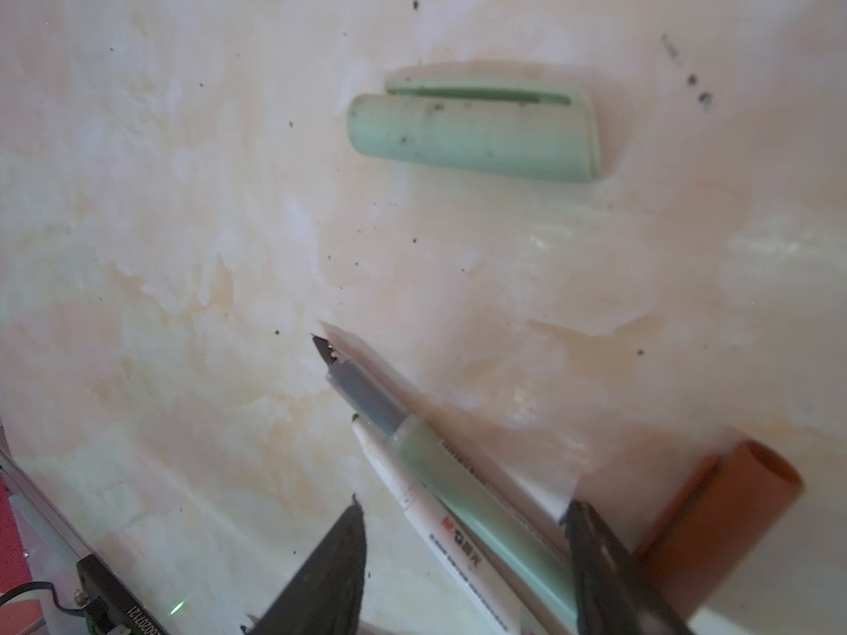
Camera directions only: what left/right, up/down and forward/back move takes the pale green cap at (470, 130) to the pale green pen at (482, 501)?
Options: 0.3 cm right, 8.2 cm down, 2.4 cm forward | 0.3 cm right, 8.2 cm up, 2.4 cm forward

0.3 cm right, 8.2 cm down, 2.4 cm forward

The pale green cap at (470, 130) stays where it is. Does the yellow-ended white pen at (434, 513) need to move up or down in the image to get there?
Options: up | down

up

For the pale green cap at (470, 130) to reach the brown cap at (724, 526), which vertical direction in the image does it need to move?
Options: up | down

down

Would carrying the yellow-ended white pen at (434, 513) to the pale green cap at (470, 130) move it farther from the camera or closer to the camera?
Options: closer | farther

closer

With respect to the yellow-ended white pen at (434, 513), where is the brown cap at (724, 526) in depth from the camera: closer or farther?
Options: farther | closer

closer

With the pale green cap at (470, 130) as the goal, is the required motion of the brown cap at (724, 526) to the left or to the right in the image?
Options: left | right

left

